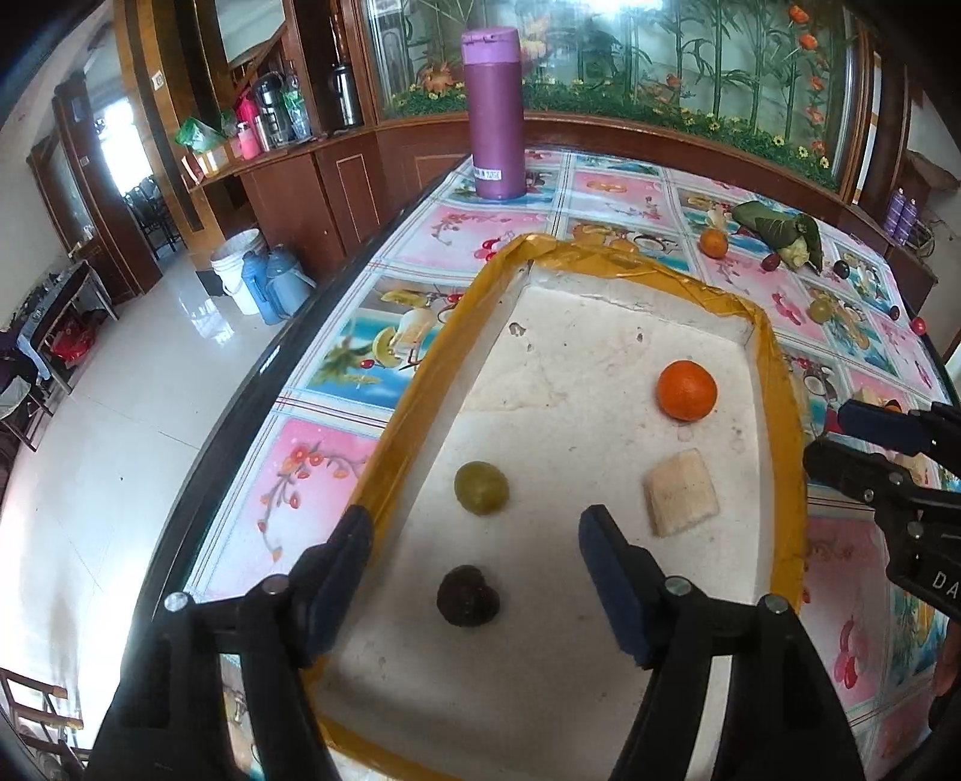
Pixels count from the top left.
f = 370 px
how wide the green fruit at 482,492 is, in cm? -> 2.5
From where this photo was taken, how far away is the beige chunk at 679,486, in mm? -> 142
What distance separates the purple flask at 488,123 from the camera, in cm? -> 31.1
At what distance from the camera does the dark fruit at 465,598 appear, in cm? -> 13.1
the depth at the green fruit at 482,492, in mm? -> 161
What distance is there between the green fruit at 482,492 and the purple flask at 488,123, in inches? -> 15.0
